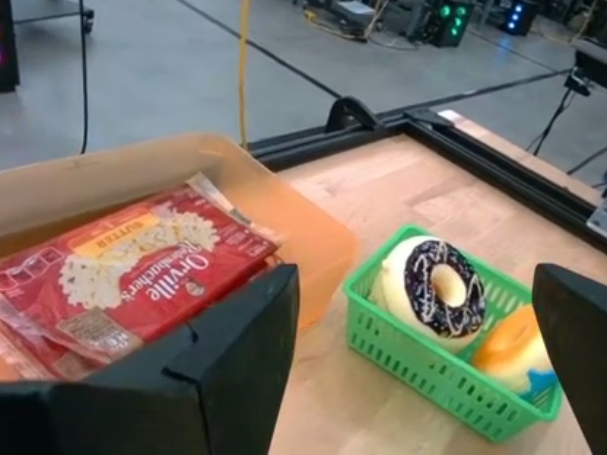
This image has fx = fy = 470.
Q: how far should the hand go to the side and up or down to be in front of the chocolate donut at 434,288
Give it in millimeters. Format: JSON Count right and down as positive.
A: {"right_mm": 31, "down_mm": 111}
Q: What lateral offset do the fingertips have to make up to be aligned with the orange tray at 295,215? Give it in millimeters. Format: JSON Use signs: + is right.
A: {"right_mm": -71}
Q: How far sideways must you move the gripper to be aligned with the green basket at 441,376? Give it in millimeters. Format: JSON Use signs: + is right.
A: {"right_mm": 35}
Q: How far forward, along the gripper's axis, is the chocolate donut at 434,288 from the tips of the jaws? Give it in millimeters. Format: JSON
A: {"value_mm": 183}
Q: What is the vertical displacement of the green basket at 441,376 from the gripper axis in the end effector's frame? Give it in millimeters. Format: JSON Count down as positive.
A: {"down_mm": 158}
